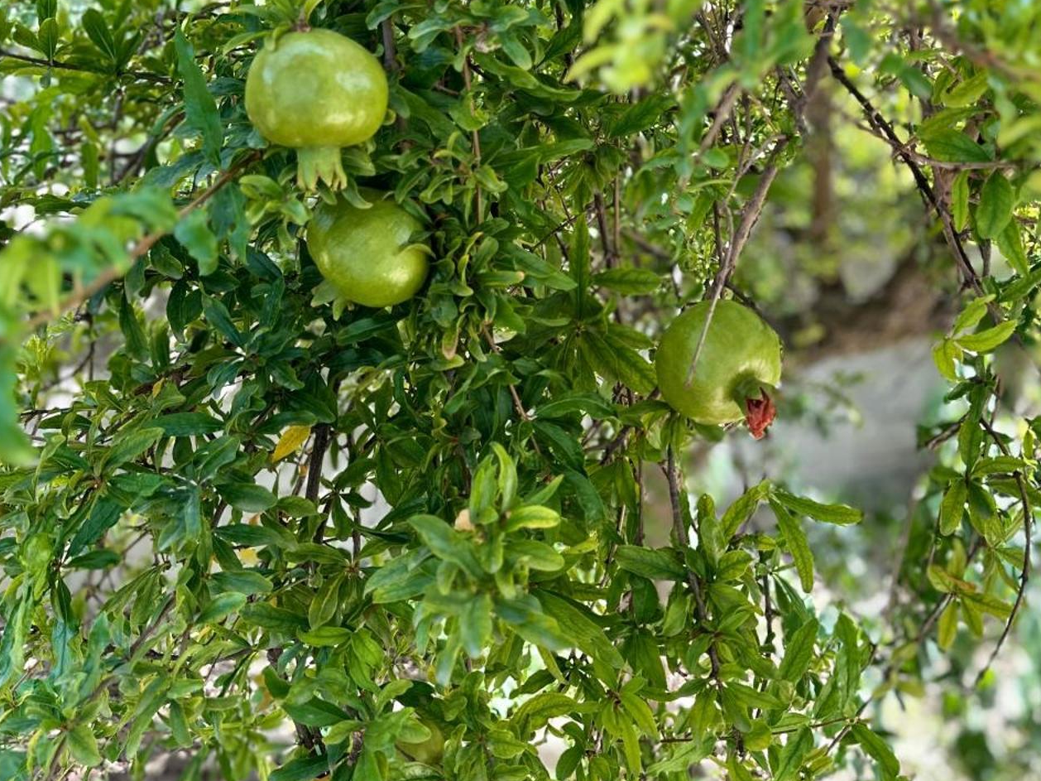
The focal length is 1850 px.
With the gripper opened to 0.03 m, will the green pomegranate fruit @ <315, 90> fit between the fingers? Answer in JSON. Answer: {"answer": false}
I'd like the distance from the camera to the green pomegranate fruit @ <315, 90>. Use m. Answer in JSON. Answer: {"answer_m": 0.891}
